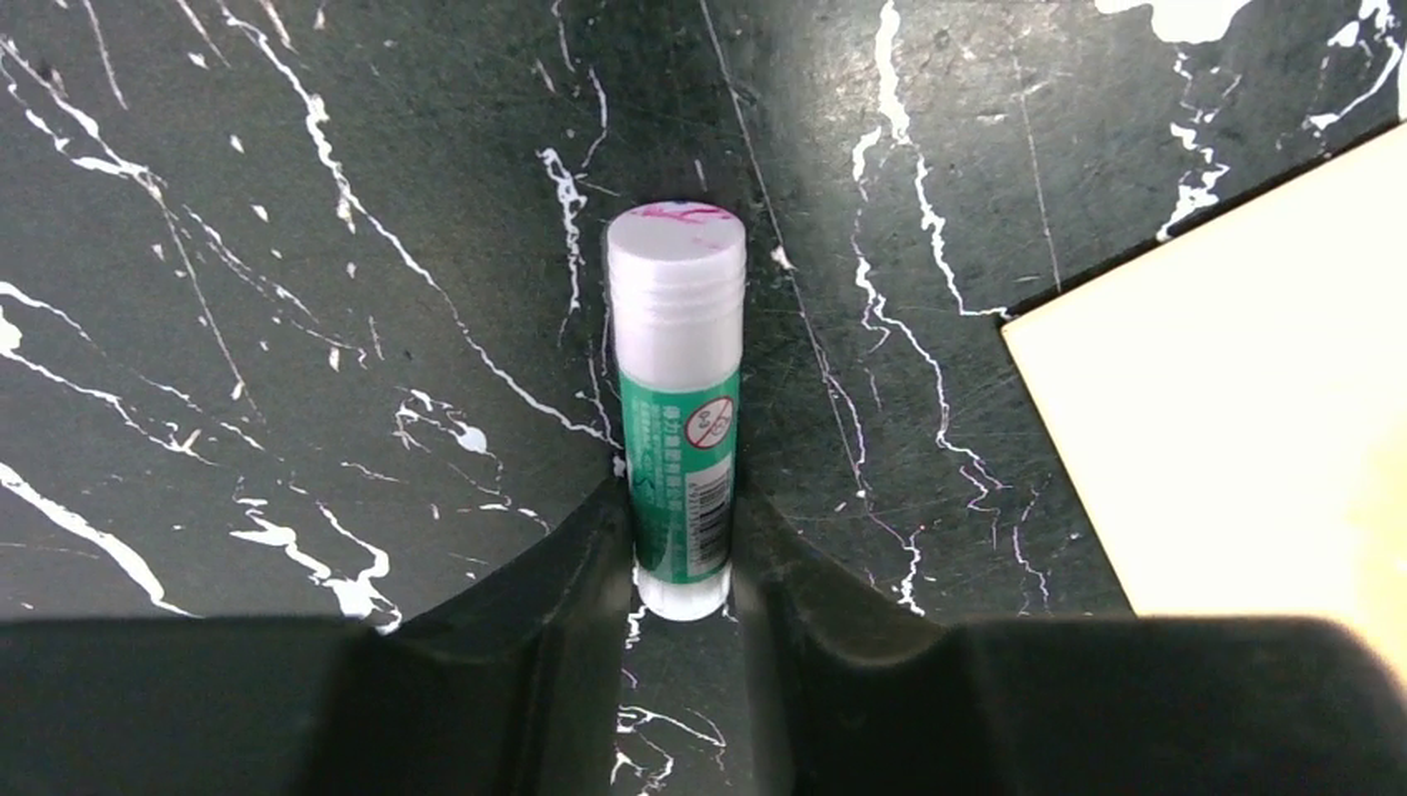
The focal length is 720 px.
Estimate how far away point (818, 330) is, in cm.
12.5
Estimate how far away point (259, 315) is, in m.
0.12
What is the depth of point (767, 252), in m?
0.12
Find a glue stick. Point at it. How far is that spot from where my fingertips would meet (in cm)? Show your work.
Where the fingertips would meet: at (679, 490), depth ≈ 14.9 cm
Glue stick: at (676, 438), depth ≈ 11.4 cm
Forward = object depth - fingertip depth = 11.4 - 14.9 = -3.5 cm
Right of the fingertips ≈ 0.0 cm
Down from the fingertips ≈ -1.2 cm
Straight-line distance = √(forward² + right² + down²) = √((-3.5)² + 0.0² + (-1.2)²) = 3.7 cm
